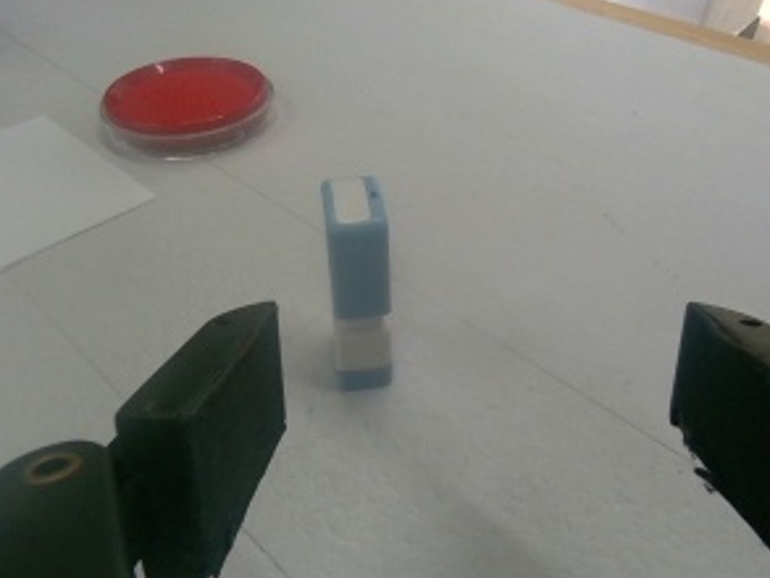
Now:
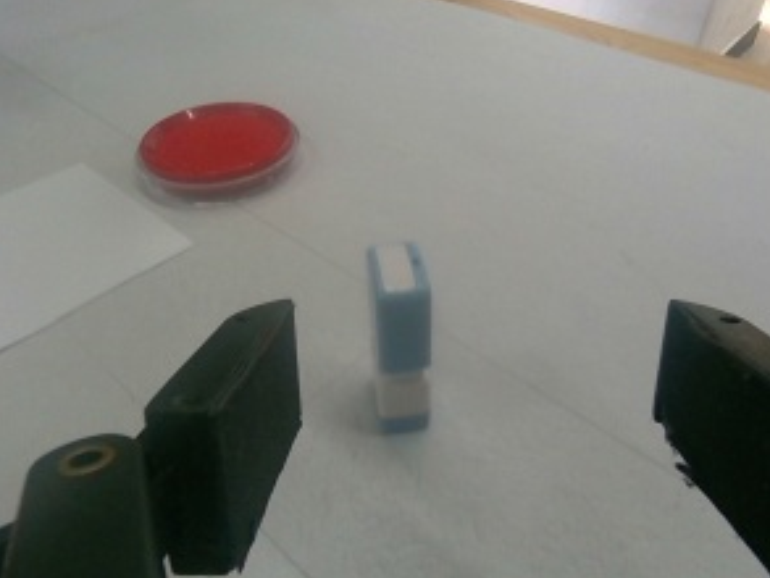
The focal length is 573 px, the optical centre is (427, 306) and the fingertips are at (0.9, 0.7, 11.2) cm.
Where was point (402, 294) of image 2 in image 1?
[356, 227]
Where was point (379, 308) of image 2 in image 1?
[332, 244]
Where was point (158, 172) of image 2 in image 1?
[122, 123]
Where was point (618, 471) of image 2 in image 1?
[592, 433]
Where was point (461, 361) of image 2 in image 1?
[429, 317]
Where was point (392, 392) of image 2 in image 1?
[349, 342]
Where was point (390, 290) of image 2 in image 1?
[343, 222]
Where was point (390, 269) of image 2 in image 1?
[344, 201]
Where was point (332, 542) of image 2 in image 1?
[279, 500]
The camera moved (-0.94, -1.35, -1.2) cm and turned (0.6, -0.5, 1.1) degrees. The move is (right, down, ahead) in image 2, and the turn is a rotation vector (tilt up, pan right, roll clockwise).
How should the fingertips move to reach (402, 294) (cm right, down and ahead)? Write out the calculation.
Match in image 1: (356, 227)
Lens distortion: small
Without the rotation = (356, 227) rotated by (-0.6, 0.5, -1.1) degrees = (360, 235)
Parallax in y = 235 - 294 = -59 px
Pixels from centre = 235 - 306 = -71 px
Depth = (focal length * move down - pixels from centre * move ahead) / parallax = (573 * (-1.35) - (-71) * (-1.2)) / (-59) = (-773.55 - 85.2) / (-59) = -858.75 / (-59) = 14.6 cm
Right of the camera = (x - centre x) * depth / focal length = (402 - 427) * 14.6 / 573 = -0.6 cm
Down from the camera = (y - centre y) * depth / focal length = (294 - 306) * 14.6 / 573 = -0.3 cm
Offset = (right, down, depth) - fingertips = (-0.6, -0.3, 14.6) - (0.9, 0.7, 11.2) = (-1.5, -1.0, 3.4) cm
If I closed now, would that point be between the fingertips? no
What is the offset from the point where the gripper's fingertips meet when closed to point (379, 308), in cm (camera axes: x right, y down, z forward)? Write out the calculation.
Match in image 1: (332, 244)
Lens distortion: small
Without the rotation = (332, 244) rotated by (-0.6, 0.5, -1.1) degrees = (336, 252)
Parallax in y = 252 - 308 = -56 px
Pixels from centre = 252 - 306 = -54 px
Depth = (focal length * move down - pixels from centre * move ahead) / parallax = (573 * (-1.35) - (-54) * (-1.2)) / (-56) = (-773.55 - 64.8) / (-56) = -838.35 / (-56) = 15.0 cm
Right of the camera = (x - centre x) * depth / focal length = (379 - 427) * 15.0 / 573 = -1.3 cm
Down from the camera = (y - centre y) * depth / focal length = (308 - 306) * 15.0 / 573 = 0.1 cm
Offset = (right, down, depth) - fingertips = (-1.3, 0.1, 15.0) - (0.9, 0.7, 11.2) = (-2.2, -0.6, 3.8) cm
If I closed now, would that point be between the fingertips? no
